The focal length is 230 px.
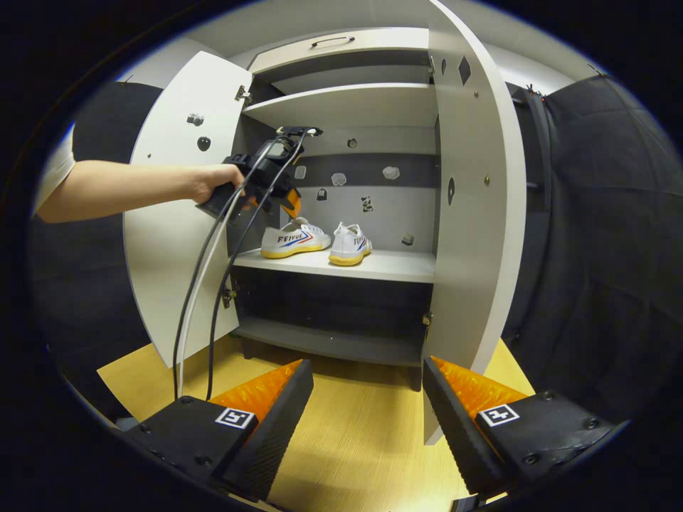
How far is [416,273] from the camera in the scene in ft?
1.228

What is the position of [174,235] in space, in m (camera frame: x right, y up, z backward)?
(-0.322, 0.046, -0.347)

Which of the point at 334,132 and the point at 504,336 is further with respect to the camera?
the point at 504,336

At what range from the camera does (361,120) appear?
549 millimetres

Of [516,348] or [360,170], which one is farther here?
[516,348]

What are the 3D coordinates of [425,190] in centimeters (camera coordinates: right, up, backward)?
(23.1, 21.1, -57.9)

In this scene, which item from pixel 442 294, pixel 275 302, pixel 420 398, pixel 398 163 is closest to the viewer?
pixel 442 294

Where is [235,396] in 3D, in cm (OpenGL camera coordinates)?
(-5.7, -8.0, -8.5)

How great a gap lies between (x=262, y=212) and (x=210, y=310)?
0.348 metres

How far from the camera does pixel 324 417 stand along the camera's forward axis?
35.9 centimetres

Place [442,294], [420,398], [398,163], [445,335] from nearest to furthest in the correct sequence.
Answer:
1. [445,335]
2. [442,294]
3. [420,398]
4. [398,163]

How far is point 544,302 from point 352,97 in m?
1.159

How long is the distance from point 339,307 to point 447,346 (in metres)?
0.466

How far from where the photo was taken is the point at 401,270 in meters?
0.397

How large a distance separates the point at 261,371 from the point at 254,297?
0.237 m

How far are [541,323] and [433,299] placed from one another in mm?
874

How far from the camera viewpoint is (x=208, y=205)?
0.298 meters

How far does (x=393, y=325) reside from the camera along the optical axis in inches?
21.61

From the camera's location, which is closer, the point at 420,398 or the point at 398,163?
the point at 420,398

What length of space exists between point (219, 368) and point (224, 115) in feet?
2.390

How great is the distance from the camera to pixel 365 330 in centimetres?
53.0

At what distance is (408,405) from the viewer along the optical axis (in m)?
0.381

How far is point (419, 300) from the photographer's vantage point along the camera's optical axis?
2.085ft
